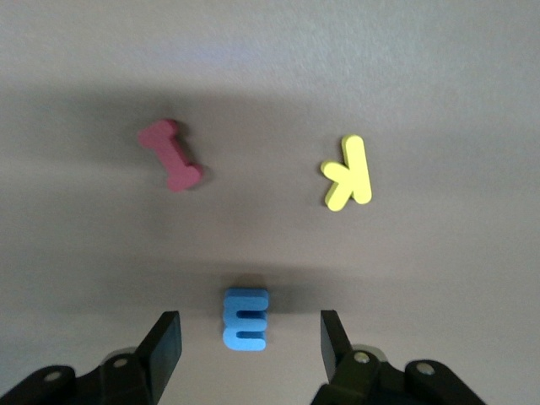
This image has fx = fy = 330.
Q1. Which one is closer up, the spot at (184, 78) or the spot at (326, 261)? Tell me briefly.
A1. Pretty sure it's the spot at (184, 78).

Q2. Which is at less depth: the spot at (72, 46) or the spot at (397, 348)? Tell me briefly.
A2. I'd say the spot at (72, 46).

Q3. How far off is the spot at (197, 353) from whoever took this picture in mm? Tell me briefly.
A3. Roughly 187 millimetres.

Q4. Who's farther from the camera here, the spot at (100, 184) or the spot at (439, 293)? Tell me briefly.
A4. The spot at (439, 293) is deeper.

